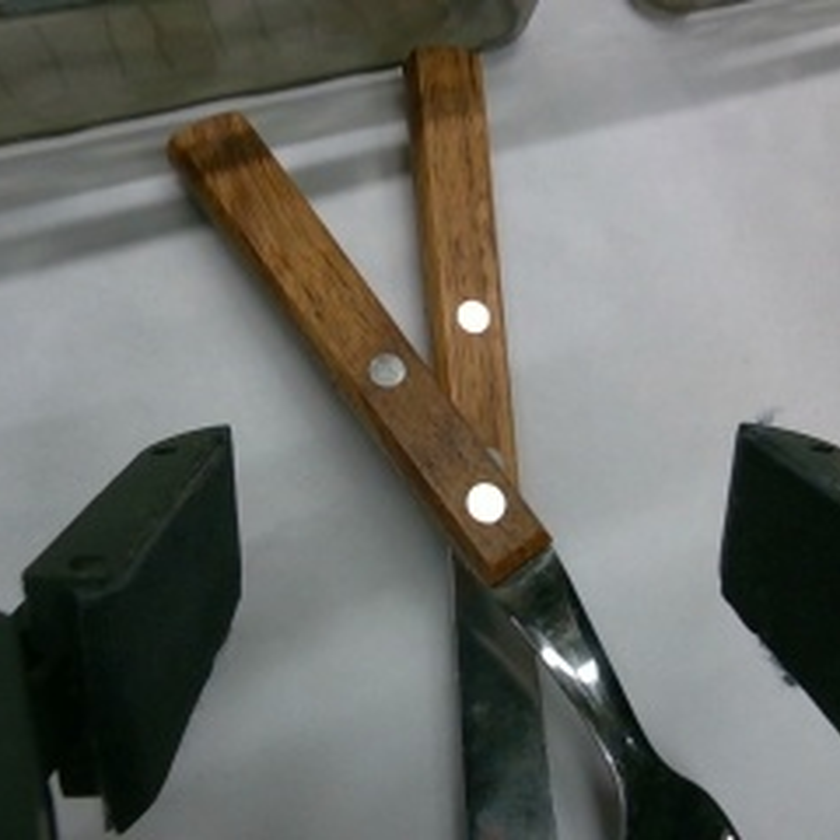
(1) Planning a pinch grasp on the riveted wooden handle at (239, 183): how wide is it in cm?
Solution: roughly 1.4cm
(2) Say the depth of the riveted wooden handle at (239, 183). (Unit: cm)
Solution: roughly 13.5cm
